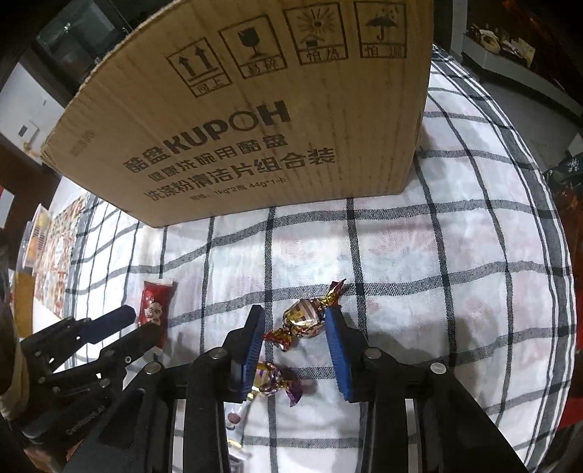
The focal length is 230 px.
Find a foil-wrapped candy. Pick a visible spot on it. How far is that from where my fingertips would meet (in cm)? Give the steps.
Where the fingertips would meet: at (296, 312), depth ≈ 12.9 cm
Foil-wrapped candy: at (304, 317), depth ≈ 12.6 cm
Forward = object depth - fingertip depth = 12.6 - 12.9 = -0.3 cm
Right of the fingertips ≈ 0.5 cm
Down from the fingertips ≈ 0.2 cm
Distance = √(forward² + right² + down²) = √((-0.3)² + 0.5² + 0.2²) = 0.6 cm
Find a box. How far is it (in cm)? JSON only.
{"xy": [225, 106], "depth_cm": 7.5}
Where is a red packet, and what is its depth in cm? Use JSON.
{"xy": [156, 294], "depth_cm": 16.0}
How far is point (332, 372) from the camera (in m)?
0.124
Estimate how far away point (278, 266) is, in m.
0.154
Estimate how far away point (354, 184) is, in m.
0.136
